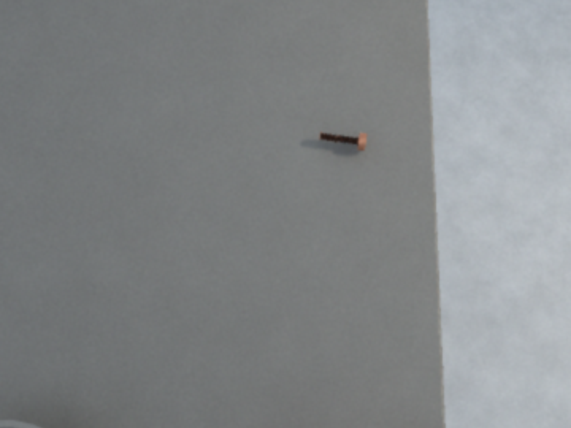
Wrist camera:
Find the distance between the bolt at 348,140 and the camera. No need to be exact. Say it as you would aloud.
thirty-seven centimetres

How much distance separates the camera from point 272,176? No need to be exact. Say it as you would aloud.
thirty-six centimetres

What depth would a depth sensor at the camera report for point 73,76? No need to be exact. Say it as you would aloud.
forty centimetres

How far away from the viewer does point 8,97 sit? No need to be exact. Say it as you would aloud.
forty centimetres

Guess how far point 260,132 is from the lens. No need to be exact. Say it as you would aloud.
thirty-eight centimetres

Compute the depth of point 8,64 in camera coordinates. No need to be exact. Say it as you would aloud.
forty-one centimetres

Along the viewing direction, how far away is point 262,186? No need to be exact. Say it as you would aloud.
thirty-six centimetres

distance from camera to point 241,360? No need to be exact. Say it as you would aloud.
thirty centimetres

